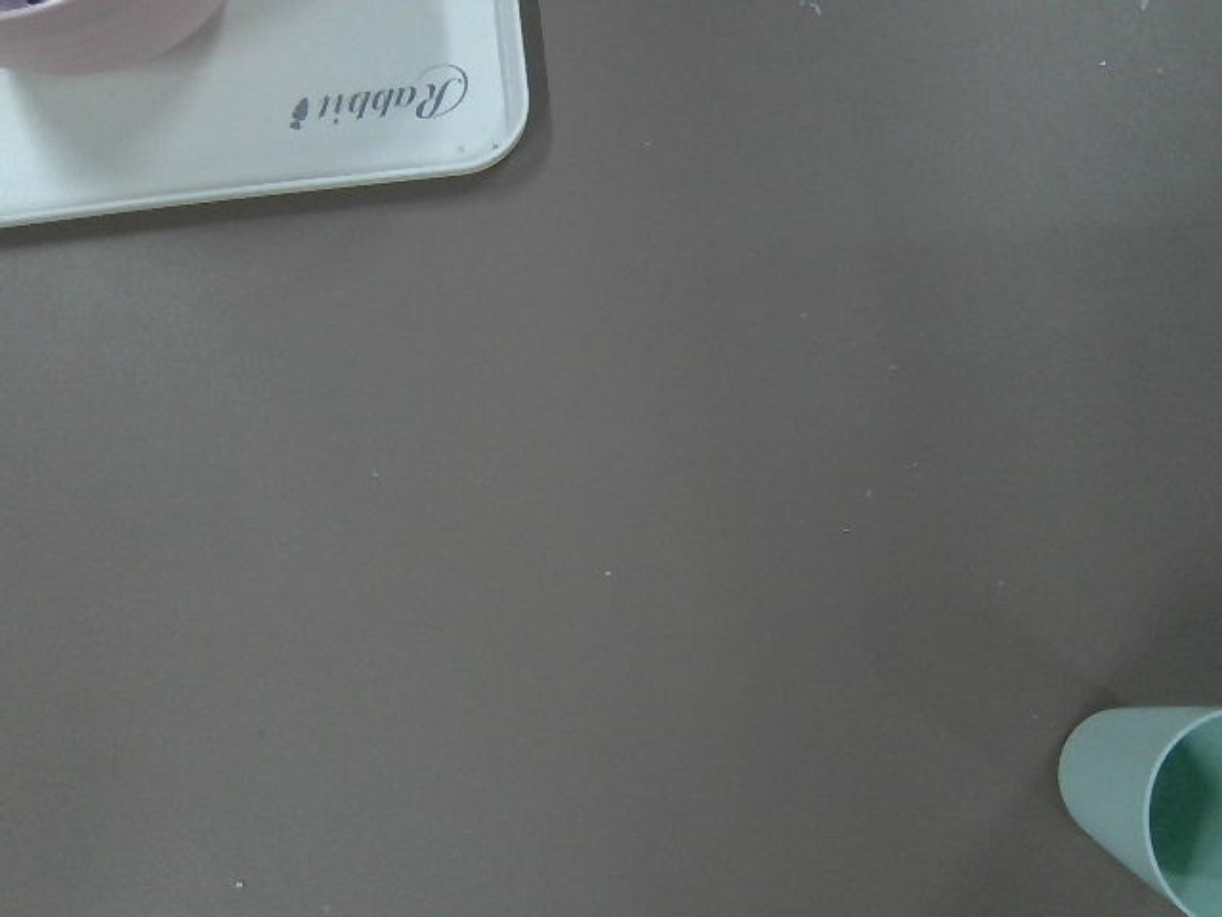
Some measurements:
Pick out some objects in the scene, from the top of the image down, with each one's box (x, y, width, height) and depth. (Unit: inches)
- white tray: [0, 0, 529, 225], 17.0 in
- light green cup: [1058, 707, 164, 210], 11.7 in

